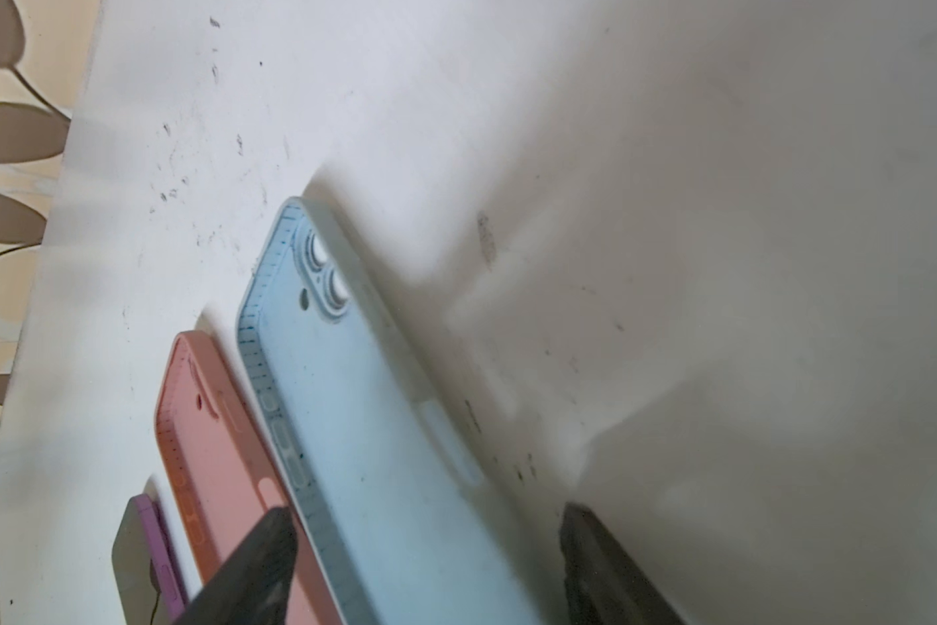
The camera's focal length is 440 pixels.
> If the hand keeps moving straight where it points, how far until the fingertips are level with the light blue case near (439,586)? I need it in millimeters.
roughly 12 mm
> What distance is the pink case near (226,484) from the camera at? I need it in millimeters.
roughly 204 mm
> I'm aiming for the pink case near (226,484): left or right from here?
left
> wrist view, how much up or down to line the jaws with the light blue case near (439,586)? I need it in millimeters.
37 mm down
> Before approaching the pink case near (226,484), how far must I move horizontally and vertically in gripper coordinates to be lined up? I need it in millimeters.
90 mm left / 81 mm down
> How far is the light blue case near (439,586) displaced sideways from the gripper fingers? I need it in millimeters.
4 mm right
